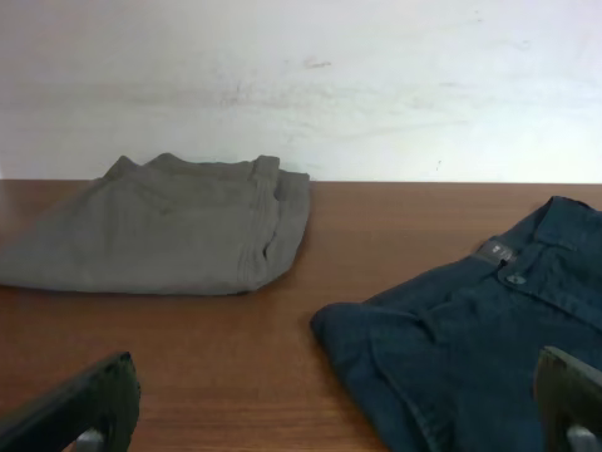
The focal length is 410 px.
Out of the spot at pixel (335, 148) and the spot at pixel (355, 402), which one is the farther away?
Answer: The spot at pixel (335, 148)
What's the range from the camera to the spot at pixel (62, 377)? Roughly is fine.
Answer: 320 mm
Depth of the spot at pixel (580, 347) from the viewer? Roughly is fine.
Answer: 308 mm
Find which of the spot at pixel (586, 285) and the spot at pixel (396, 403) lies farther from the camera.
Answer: The spot at pixel (586, 285)
